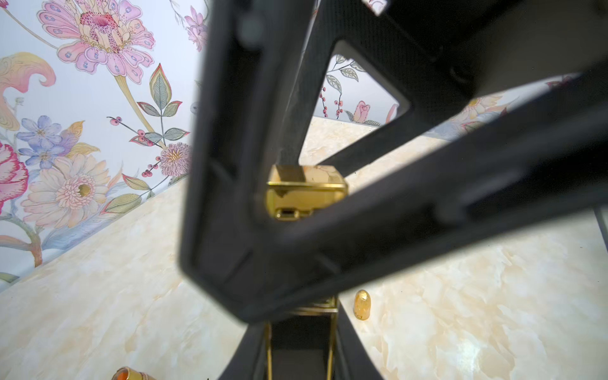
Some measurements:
**Question:** Can you tell me which is farther away, the spot at pixel (55, 329) or the spot at pixel (126, 52)?
**Answer:** The spot at pixel (126, 52)

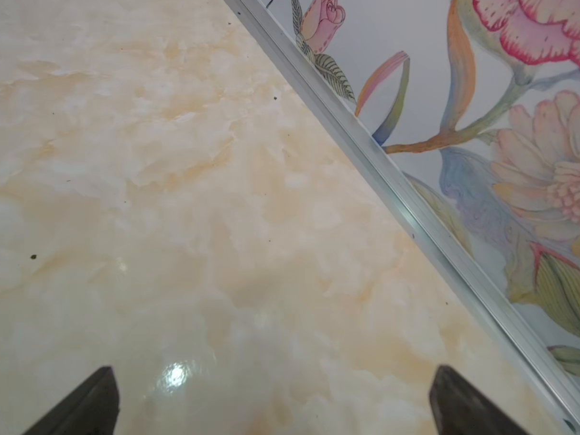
**Question:** Can you tell me which is farther away, the spot at pixel (491, 175) or the spot at pixel (110, 107)?
**Answer:** The spot at pixel (491, 175)

